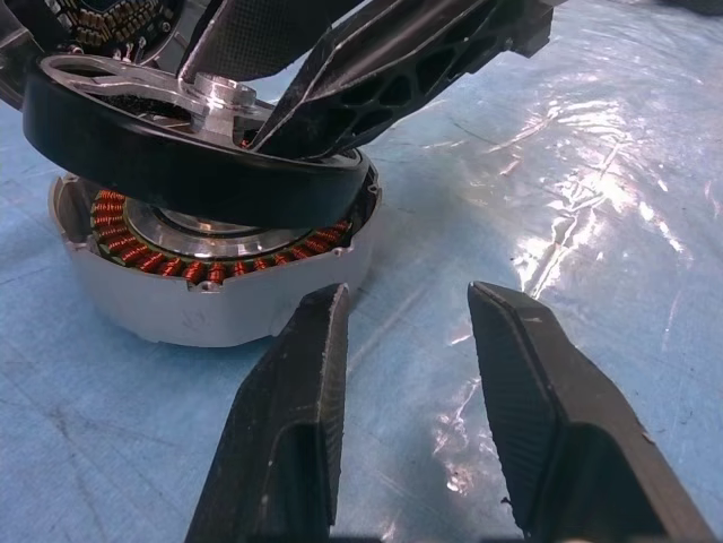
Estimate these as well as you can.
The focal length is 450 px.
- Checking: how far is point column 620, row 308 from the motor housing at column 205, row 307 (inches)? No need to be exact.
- 5 inches
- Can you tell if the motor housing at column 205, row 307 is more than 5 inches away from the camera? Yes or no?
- no
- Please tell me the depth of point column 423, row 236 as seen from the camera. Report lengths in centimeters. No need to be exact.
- 17 centimeters
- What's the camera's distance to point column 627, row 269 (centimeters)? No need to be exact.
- 17 centimeters
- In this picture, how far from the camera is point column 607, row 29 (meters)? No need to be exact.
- 0.44 meters
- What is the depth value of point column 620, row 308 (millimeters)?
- 156 millimeters
